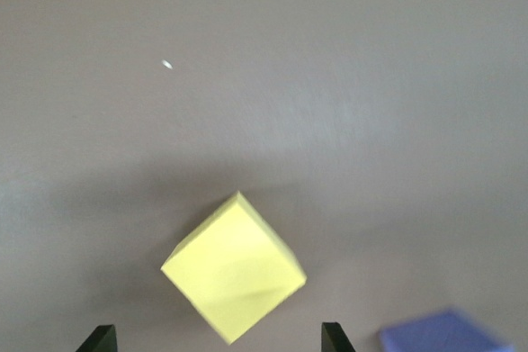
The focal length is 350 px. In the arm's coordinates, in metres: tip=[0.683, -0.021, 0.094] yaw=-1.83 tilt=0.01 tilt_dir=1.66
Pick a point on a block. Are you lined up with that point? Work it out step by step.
Block: pixel (233, 266)
Going straight down, the gripper lands at: (224, 296)
Error right in the picture ≈ 0.006 m
Error up in the picture ≈ 0.017 m
Picture right, in the arm's axes = (cos(yaw), sin(yaw)) = (cos(-1.83), sin(-1.83)) = (-0.256, -0.967)
Picture up, in the arm's axes = (-sin(yaw), cos(yaw)) = (0.967, -0.256)
Move = error right × picture right + error up × picture up = 0.006 × (-0.256, -0.967) + 0.017 × (0.967, -0.256) = (0.015, -0.010) m
Goal = tip + move = (0.683, -0.021) + (0.015, -0.010) = (0.698, -0.031) m
Distance to move = √(0.015² + (-0.010)²) = 0.018 m
Lined up (within 0.02 m)? 0.018 < 0.02, so yes
